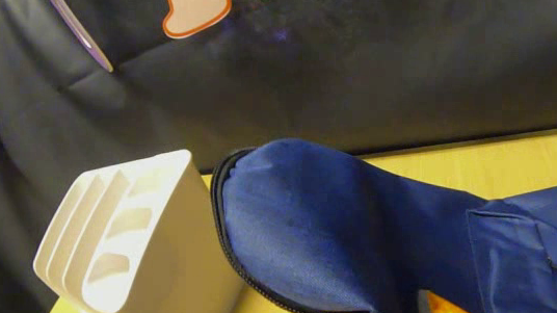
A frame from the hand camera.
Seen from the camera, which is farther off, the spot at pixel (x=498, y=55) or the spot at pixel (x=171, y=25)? spot at pixel (x=171, y=25)
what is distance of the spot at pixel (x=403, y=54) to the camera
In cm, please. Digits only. 40.6
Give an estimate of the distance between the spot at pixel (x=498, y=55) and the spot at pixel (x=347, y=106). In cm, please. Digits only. 23.7
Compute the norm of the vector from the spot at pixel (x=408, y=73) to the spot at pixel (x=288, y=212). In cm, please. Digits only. 36.6
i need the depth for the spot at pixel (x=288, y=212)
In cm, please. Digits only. 13.8
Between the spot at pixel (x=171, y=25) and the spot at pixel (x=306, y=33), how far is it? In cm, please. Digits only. 22.3
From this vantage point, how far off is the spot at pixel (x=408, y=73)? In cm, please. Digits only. 41.9
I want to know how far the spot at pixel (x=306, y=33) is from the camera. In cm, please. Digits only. 43.2
